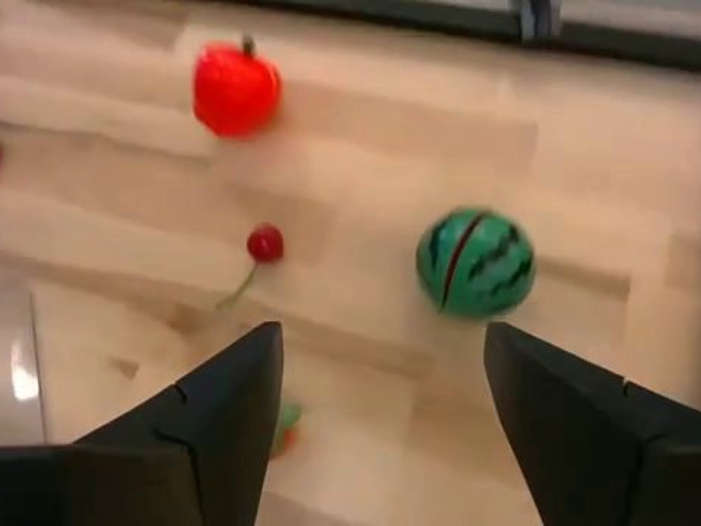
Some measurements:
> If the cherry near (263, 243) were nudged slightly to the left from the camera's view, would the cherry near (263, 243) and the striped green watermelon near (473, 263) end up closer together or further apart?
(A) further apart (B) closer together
A
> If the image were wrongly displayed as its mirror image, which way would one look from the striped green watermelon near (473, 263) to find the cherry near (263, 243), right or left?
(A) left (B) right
B
